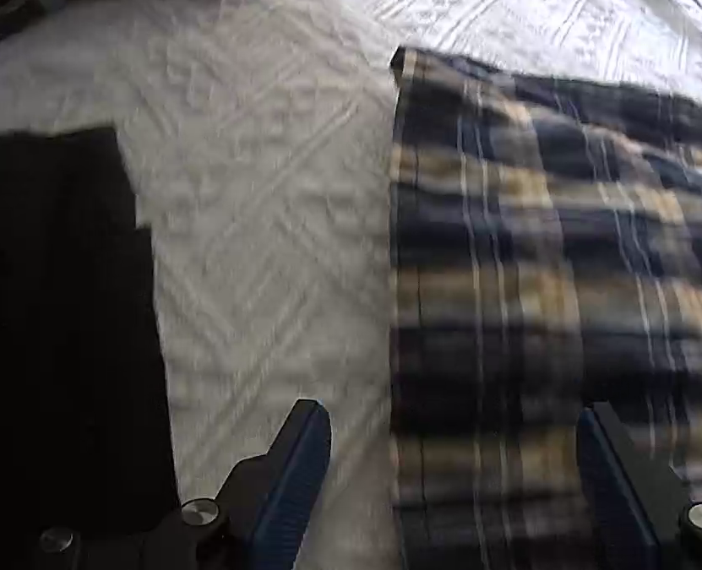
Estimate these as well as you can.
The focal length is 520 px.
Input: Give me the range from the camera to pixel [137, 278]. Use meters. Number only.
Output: 0.141
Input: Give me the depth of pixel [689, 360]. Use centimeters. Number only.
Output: 11.9
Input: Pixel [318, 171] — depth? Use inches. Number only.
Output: 6.8
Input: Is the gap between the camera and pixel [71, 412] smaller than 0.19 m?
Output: yep
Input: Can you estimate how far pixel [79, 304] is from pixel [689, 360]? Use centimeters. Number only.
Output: 16.5
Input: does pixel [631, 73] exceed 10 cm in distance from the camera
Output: yep
